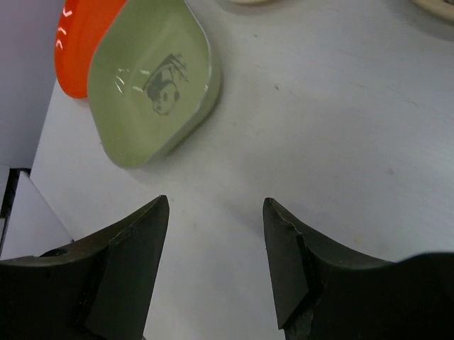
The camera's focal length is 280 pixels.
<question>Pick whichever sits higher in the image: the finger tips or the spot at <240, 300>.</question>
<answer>the finger tips</answer>
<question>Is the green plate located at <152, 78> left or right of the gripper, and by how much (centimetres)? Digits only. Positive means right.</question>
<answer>-7</answer>
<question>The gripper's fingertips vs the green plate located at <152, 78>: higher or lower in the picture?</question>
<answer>lower</answer>
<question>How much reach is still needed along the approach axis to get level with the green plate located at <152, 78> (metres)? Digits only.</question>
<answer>0.17</answer>
